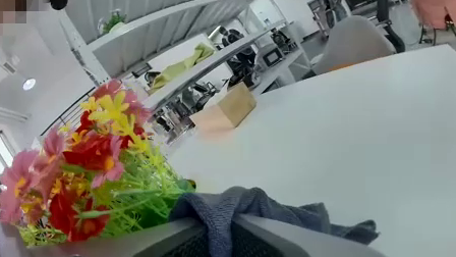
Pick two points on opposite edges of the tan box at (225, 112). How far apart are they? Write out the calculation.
Physical size ≈ 7.9 cm
Edges: (218, 102), (235, 126)
Size in the image = √((235 - 218)² + (126 - 102)²) = 29 px
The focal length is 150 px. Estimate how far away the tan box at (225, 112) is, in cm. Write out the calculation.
Depth = focal length × physical size / size in the image = 150 × 7.9 / 29 = 40.9 cm
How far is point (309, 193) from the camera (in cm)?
15.0
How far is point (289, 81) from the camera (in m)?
2.285
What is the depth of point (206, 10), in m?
1.120
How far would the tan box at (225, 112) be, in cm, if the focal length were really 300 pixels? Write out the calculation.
Depth = focal length × physical size / size in the image = 300 × 7.9 / 29 = 81.7 cm
